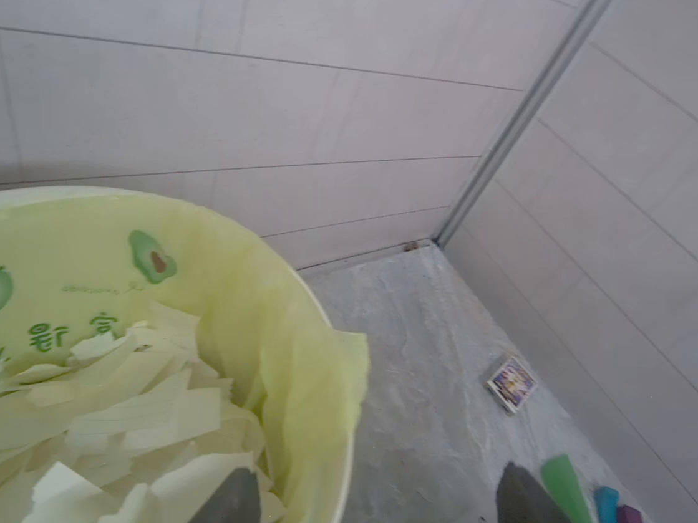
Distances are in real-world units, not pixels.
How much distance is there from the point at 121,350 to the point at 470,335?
55.9cm

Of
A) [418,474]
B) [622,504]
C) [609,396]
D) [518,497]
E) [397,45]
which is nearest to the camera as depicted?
[518,497]

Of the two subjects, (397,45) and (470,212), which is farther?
(470,212)

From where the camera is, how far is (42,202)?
0.842ft

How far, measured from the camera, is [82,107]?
1.184 feet

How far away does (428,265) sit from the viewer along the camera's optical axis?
811 mm

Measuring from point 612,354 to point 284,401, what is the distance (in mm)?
615

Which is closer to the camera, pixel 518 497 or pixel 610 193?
pixel 518 497

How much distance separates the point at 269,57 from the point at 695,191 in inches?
22.68

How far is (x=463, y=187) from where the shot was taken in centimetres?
79.9

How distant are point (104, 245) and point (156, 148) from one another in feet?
0.51

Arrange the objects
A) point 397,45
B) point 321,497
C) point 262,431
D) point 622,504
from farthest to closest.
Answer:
point 622,504 → point 397,45 → point 262,431 → point 321,497

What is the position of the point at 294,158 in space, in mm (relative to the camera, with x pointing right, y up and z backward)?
(-66, 121, -523)

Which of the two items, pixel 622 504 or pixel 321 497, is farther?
pixel 622 504

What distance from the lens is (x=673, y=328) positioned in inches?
23.06

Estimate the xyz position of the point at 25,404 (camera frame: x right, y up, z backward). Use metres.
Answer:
(-0.215, -0.089, -0.303)

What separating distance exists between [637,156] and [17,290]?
72.1cm

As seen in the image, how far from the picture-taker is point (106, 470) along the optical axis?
0.26 meters

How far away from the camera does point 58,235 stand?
0.28 meters

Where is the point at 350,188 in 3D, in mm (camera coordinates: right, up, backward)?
(4, 102, -621)

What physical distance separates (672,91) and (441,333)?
1.557 ft

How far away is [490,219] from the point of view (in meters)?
0.80

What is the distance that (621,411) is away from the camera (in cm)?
67.1
